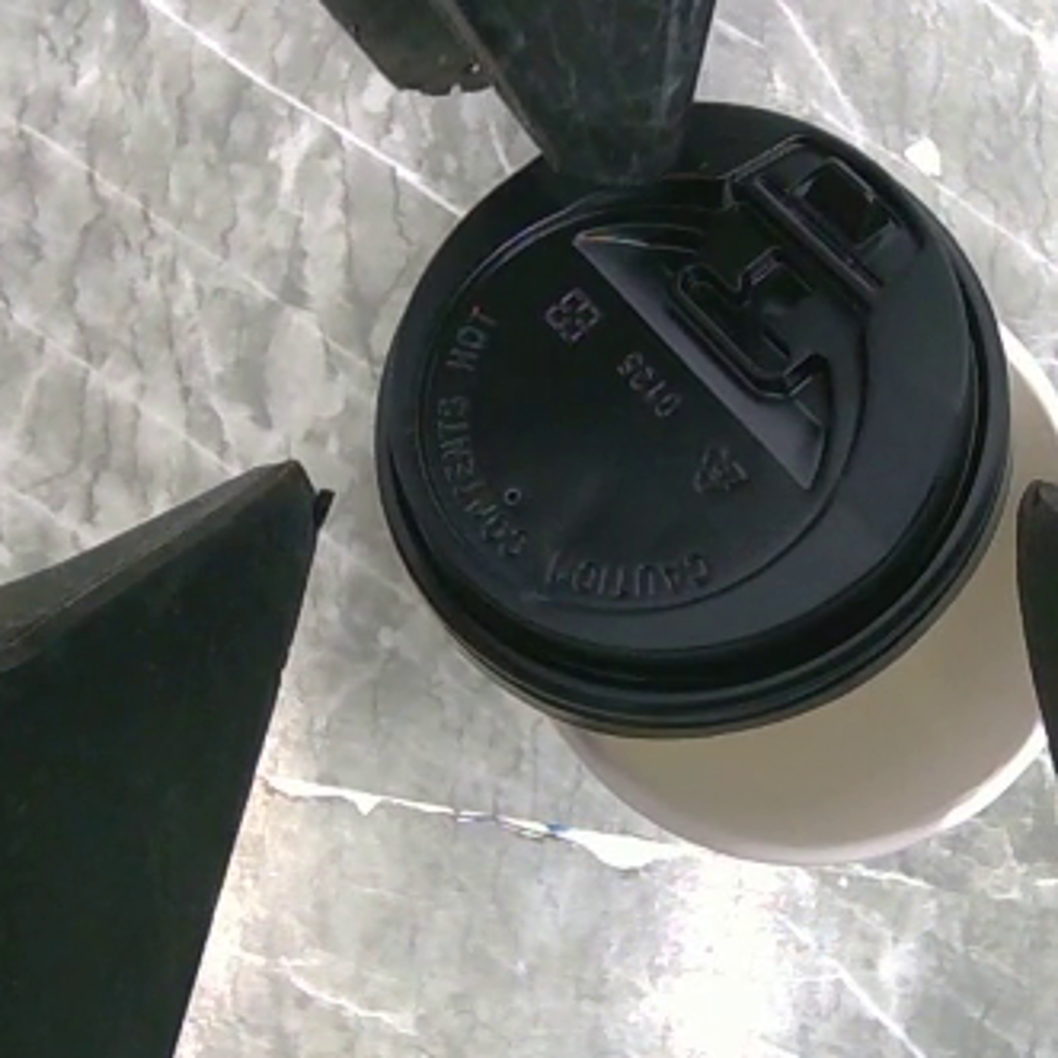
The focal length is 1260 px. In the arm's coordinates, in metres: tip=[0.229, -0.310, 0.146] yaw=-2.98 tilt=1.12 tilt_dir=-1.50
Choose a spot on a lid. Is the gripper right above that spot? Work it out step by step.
Lid: pixel (695, 423)
Going straight down, the gripper lands at: (650, 514)
Gap right in the picture ≈ 0.005 m
Gap up in the picture ≈ 0.011 m
Picture right, in the arm's axes = (cos(yaw), sin(yaw)) = (cos(-2.98), sin(-2.98)) = (-0.987, -0.161)
Picture up, in the arm's axes = (-sin(yaw), cos(yaw)) = (0.161, -0.987)
Move = gap right × picture right + gap up × picture up = 0.005 × (-0.987, -0.161) + 0.011 × (0.161, -0.987) = (-0.003, -0.012) m
Target = tip + move = (0.229, -0.310) + (-0.003, -0.012) = (0.226, -0.322) m
Length of the move = √((-0.003)² + (-0.012)²) = 0.012 m
Lined up (within 0.02 m)? 0.012 < 0.02, so yes
